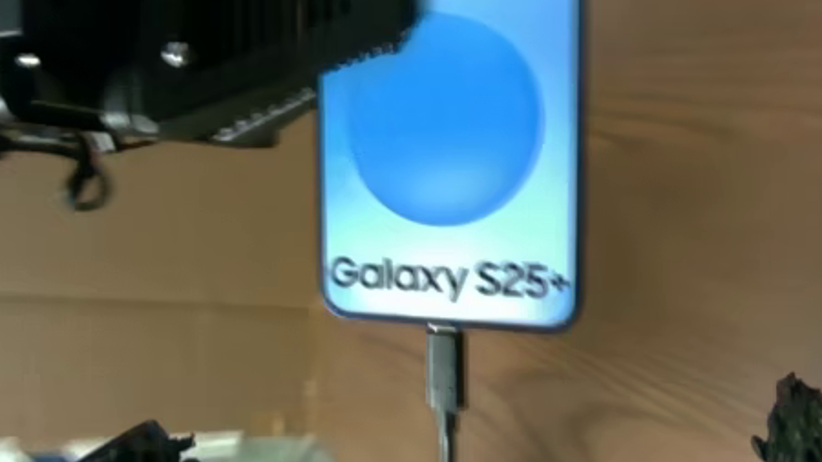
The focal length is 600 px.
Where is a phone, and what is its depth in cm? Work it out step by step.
Position in the image: (448, 141)
Edges: (320, 120), (579, 120)
Size in the image = 579 - 320 = 259 px
Physical size ≈ 7.2 cm
Distance = focal length × physical size / size in the image = 600 × 7.2 / 259 = 16.7 cm
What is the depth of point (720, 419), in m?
0.350
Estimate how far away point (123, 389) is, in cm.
85.3
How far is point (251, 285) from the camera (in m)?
0.925
